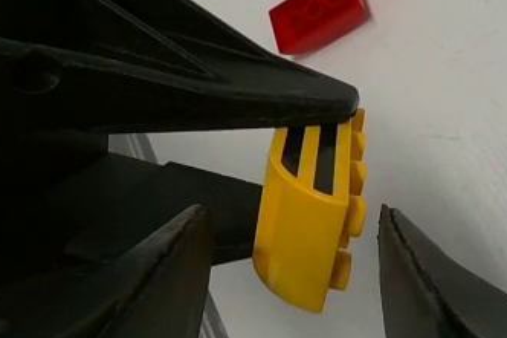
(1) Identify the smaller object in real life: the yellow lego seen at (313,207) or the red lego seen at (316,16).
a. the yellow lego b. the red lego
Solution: a.
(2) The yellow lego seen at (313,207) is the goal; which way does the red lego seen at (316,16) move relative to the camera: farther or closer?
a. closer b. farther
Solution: a.
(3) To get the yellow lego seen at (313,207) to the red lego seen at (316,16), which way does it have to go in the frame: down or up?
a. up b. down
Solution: a.
